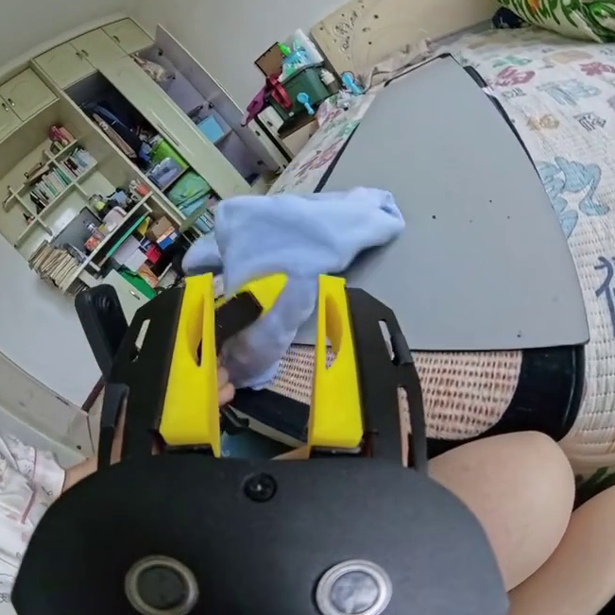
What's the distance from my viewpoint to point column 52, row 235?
That's 376.5 centimetres.

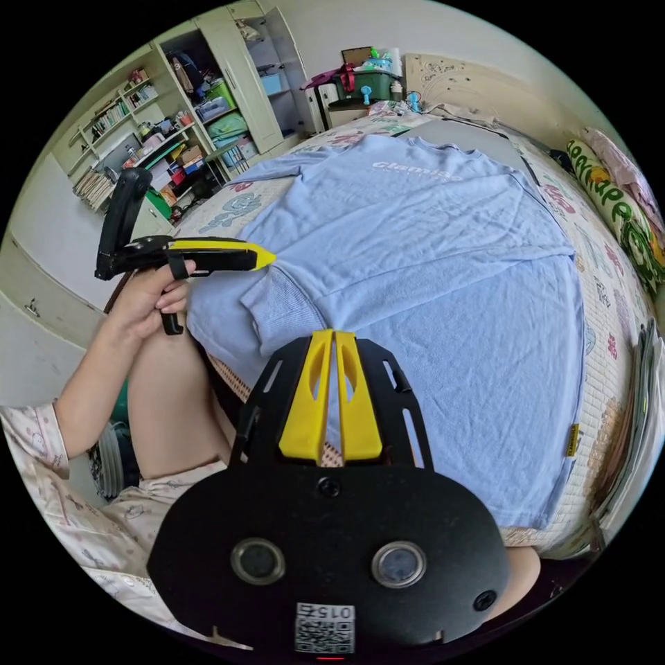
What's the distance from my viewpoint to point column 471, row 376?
That's 36.8 centimetres.

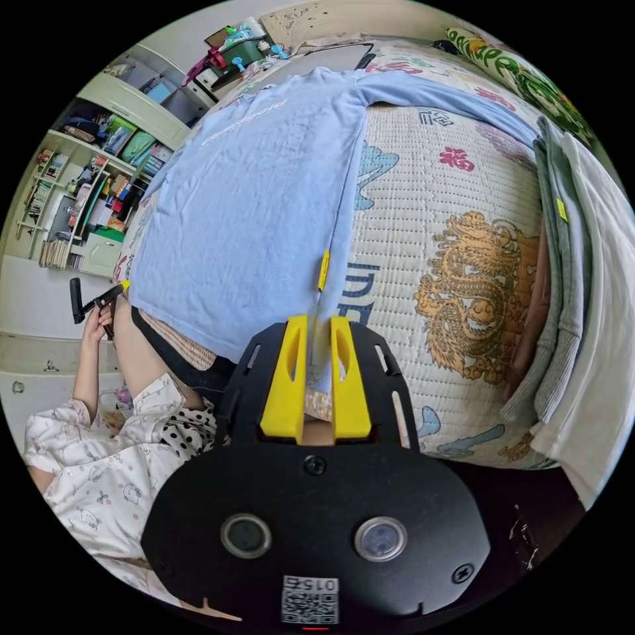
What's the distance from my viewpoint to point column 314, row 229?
That's 41.9 centimetres.

